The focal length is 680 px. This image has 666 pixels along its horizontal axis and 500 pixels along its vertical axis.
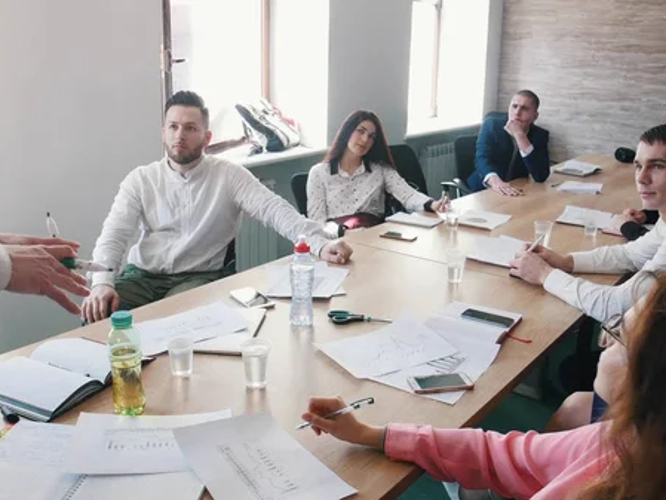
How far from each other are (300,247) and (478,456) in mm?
863

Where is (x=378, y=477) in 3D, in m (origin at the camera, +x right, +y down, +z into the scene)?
(0.08, 0.41, 1.22)

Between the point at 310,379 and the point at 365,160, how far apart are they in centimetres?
216

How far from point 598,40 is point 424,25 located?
1415 millimetres

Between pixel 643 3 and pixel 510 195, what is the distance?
2735mm

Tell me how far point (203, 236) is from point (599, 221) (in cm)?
177

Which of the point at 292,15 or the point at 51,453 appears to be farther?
the point at 292,15

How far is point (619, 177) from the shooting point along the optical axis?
4.15 meters

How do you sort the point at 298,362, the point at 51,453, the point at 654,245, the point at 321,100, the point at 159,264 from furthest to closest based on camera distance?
the point at 321,100 > the point at 159,264 > the point at 654,245 > the point at 298,362 > the point at 51,453

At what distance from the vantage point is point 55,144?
9.49 feet

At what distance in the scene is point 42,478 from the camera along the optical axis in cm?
117

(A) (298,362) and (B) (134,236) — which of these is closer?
(A) (298,362)

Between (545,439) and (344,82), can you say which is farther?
(344,82)

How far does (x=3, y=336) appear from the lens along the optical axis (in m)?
2.90

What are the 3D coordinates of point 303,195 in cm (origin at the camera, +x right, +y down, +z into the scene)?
(-15, -28, 350)

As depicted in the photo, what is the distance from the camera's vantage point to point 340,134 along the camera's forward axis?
11.5 ft

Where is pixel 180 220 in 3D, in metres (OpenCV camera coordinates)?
(-0.64, -0.12, 2.83)

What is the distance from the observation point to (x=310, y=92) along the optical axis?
4367 mm

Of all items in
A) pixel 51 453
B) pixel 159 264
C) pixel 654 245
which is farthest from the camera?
pixel 159 264

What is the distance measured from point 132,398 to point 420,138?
4341 mm

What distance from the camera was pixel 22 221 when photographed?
2839mm

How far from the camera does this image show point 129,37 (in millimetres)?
3077

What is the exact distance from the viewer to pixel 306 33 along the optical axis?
4.29 metres
